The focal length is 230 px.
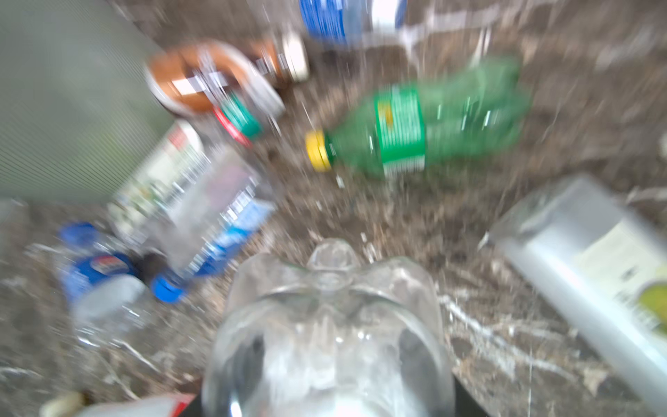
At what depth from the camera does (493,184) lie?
0.20m

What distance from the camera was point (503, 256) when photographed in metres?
0.19

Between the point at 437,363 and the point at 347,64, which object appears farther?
the point at 347,64

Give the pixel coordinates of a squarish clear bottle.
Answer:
(584, 248)

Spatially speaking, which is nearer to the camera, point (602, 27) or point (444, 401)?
point (444, 401)

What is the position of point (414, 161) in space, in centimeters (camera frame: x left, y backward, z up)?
(-6.2, -17.8, 3.2)

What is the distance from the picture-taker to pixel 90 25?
0.657 ft

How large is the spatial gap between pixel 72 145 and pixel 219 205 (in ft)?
0.47

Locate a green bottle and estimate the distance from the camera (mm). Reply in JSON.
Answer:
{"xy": [426, 122], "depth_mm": 162}

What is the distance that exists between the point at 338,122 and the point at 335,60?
0.219ft

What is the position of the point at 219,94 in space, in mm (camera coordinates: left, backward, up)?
(118, -243, 109)

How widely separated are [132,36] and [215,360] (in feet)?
1.08

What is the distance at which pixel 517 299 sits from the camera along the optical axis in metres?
0.18

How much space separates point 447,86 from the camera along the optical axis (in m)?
0.16

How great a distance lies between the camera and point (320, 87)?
0.25 metres

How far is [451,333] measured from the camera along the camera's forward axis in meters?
0.19

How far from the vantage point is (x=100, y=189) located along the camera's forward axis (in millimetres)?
262

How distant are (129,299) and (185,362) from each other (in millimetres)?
90

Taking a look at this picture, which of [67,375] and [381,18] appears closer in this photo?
[381,18]
